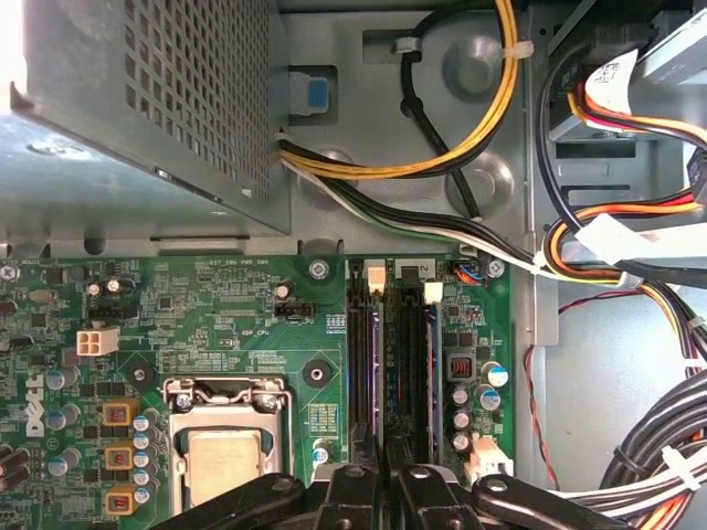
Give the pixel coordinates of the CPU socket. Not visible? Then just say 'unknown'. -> 228,443
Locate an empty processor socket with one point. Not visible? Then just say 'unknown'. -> unknown
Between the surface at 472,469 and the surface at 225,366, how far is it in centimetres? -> ~10.6 centimeters
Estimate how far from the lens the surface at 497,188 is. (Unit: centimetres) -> ~19.2 centimeters
